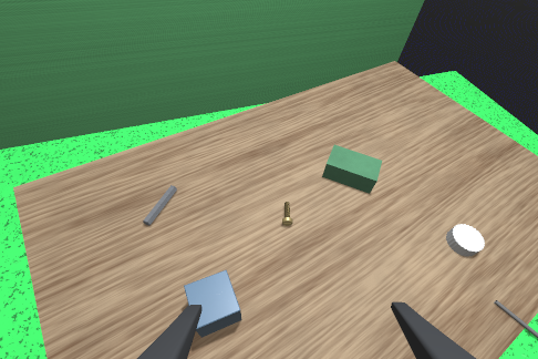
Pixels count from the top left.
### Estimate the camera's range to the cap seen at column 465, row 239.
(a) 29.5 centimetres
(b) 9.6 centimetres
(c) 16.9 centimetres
a

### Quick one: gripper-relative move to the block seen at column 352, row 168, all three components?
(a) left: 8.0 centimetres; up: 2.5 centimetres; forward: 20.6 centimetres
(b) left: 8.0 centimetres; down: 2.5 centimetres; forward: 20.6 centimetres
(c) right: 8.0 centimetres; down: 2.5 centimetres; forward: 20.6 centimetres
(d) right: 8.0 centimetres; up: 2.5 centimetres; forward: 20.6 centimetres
d

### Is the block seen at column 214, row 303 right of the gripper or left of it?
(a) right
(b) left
b

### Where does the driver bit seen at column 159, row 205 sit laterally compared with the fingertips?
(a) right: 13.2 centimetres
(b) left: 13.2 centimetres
b

